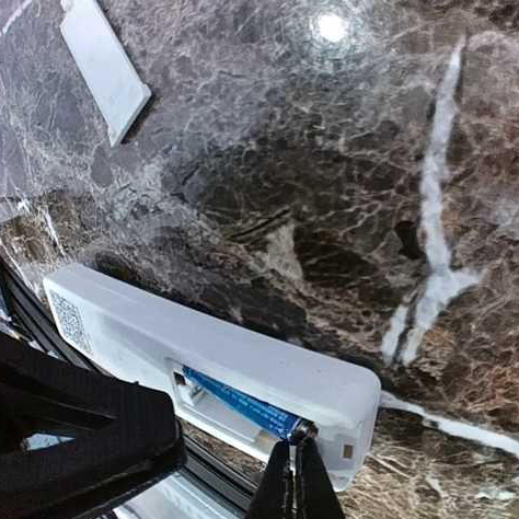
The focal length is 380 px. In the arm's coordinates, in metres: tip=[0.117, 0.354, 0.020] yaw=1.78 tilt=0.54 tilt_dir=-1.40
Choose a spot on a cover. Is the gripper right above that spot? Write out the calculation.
Cover: at (106, 68)
Going straight down, the gripper lands at: (326, 411)
Offset right in the picture: about -0.081 m
Offset up in the picture: about 0.103 m
Picture right, in the arm's axes = (cos(yaw), sin(yaw)) = (cos(1.78), sin(1.78)) = (-0.208, 0.978)
Picture up, in the arm's axes = (-sin(yaw), cos(yaw)) = (-0.978, -0.208)
Move = offset right * picture right + offset up * picture up = -0.081 * (-0.208, 0.978) + 0.103 * (-0.978, -0.208) = (-0.084, -0.101) m
Goal = tip + move = (0.117, 0.354) + (-0.084, -0.101) = (0.033, 0.253) m
Distance to move = sqrt((-0.084)^2 + (-0.101)^2) = 0.131 m
Lined up (within 0.02 m)? 0.131 >= 0.02, so no
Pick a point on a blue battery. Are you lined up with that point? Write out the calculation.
Blue battery: at (240, 407)
Going straight down, the gripper lands at: (326, 411)
Offset right in the picture: about -0.016 m
Offset up in the picture: about 0.011 m
Picture right, in the arm's axes = (cos(yaw), sin(yaw)) = (cos(1.78), sin(1.78)) = (-0.208, 0.978)
Picture up, in the arm's axes = (-sin(yaw), cos(yaw)) = (-0.978, -0.208)
Move = offset right * picture right + offset up * picture up = -0.016 * (-0.208, 0.978) + 0.011 * (-0.978, -0.208) = (-0.007, -0.018) m
Goal = tip + move = (0.117, 0.354) + (-0.007, -0.018) = (0.110, 0.336) m
Distance to move = sqrt((-0.007)^2 + (-0.018)^2) = 0.019 m
Lined up (within 0.02 m)? 0.019 < 0.02, so yes
